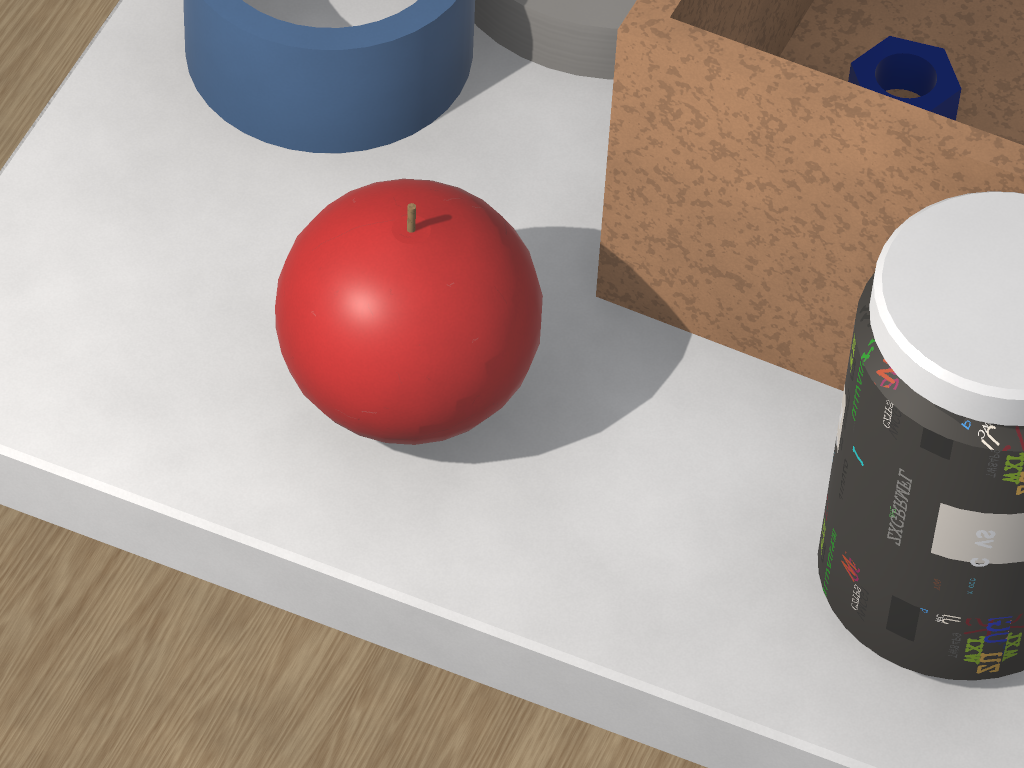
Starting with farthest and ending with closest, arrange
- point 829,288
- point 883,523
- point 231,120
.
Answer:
1. point 231,120
2. point 829,288
3. point 883,523

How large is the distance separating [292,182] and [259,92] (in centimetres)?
3.1

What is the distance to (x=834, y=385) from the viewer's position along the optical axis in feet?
4.060

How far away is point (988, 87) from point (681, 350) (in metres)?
0.155

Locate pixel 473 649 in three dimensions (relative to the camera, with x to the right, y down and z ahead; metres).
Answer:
(-0.011, 0.079, 1.185)

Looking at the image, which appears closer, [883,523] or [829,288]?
[883,523]

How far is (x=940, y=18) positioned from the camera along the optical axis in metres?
1.338

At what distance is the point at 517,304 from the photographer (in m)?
1.180

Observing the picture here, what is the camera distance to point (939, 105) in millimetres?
1290

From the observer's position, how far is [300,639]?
2253 millimetres

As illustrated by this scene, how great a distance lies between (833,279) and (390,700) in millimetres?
1060

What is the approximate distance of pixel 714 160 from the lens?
1188 millimetres

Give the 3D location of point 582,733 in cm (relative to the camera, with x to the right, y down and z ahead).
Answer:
(3.9, 19.5, 221.9)

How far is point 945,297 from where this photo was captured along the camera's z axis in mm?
1087

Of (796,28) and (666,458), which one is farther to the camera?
(796,28)

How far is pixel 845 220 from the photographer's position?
3.875ft

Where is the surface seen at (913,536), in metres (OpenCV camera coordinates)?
(0.113, 0.043, 1.119)

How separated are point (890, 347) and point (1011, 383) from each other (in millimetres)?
36

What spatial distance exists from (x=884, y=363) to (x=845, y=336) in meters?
0.127

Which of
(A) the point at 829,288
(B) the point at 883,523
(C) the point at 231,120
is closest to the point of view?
(B) the point at 883,523

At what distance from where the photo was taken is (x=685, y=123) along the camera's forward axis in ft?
3.877

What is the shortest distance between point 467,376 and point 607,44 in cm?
17.8
